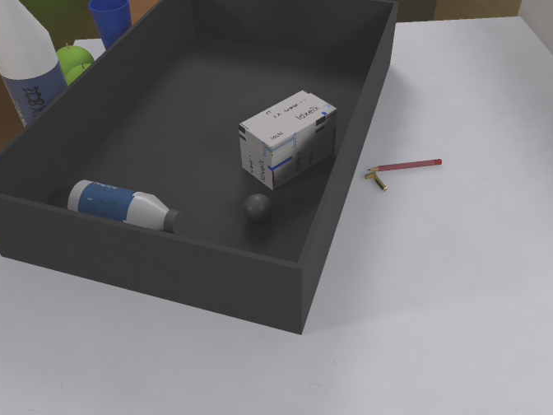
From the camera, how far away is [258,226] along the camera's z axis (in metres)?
0.712

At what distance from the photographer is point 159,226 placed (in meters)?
0.675

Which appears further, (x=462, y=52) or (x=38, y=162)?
(x=462, y=52)

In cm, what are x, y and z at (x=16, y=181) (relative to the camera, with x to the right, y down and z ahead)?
(-32.7, -3.3, 68.1)

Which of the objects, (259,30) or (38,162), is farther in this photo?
(259,30)

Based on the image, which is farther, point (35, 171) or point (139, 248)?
point (35, 171)

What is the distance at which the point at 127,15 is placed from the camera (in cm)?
95.7

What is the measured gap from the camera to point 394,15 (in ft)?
2.893

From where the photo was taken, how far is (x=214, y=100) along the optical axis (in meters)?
0.918

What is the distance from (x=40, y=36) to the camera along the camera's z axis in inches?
27.35

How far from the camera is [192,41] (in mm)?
1063

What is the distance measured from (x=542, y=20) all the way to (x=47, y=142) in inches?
36.49

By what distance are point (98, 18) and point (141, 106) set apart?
182mm

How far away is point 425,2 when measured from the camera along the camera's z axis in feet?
6.310

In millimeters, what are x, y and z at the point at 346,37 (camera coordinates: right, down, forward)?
(130, -313, 976)

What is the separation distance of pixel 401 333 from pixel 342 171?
20.3cm

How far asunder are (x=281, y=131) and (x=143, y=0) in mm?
1307

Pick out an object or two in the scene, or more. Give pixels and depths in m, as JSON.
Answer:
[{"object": "pencil", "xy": [406, 165], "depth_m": 0.782}, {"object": "box", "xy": [288, 138], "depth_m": 0.717}, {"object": "cup", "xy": [110, 20], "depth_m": 0.940}, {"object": "bottle", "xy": [124, 206], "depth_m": 0.670}]
